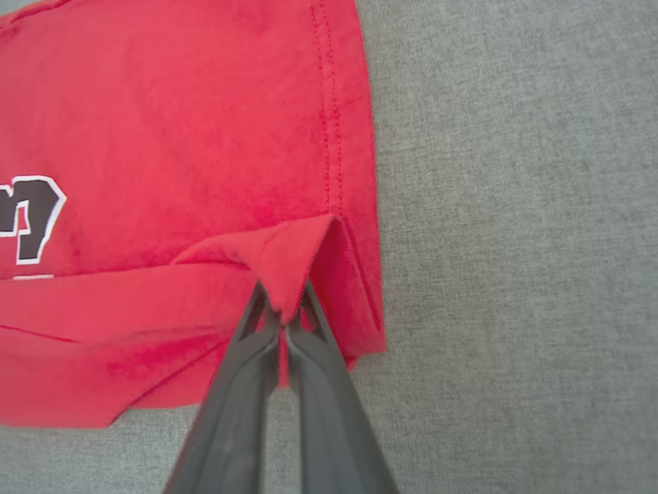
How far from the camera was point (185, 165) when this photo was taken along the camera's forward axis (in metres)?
0.148

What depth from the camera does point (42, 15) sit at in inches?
7.86

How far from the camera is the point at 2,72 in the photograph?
19.4 centimetres

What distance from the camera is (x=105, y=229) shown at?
15.0 centimetres

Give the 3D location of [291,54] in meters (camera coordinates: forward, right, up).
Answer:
(0.150, -0.015, 0.078)

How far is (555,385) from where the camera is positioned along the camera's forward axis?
0.113m

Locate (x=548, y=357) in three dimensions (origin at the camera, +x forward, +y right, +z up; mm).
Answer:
(115, 64, -33)

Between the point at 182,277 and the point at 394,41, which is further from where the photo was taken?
the point at 394,41

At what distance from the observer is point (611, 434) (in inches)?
4.30

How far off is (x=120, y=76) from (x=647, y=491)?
0.816 ft

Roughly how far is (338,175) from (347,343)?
5.8 centimetres

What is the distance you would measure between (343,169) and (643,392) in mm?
110

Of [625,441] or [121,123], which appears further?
[121,123]

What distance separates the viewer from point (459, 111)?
13.5 centimetres

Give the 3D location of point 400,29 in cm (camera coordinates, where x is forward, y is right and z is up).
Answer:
(14.8, 2.8, 8.6)

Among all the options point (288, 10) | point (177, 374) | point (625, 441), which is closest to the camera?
point (625, 441)

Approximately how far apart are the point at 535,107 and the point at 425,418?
10.8 cm

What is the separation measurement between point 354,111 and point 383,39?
0.120ft

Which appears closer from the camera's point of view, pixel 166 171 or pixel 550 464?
pixel 550 464

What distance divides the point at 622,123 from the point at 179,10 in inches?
7.41

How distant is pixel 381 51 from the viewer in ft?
0.483

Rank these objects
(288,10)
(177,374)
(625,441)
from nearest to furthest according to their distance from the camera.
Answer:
(625,441), (177,374), (288,10)

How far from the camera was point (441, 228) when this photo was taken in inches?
5.01
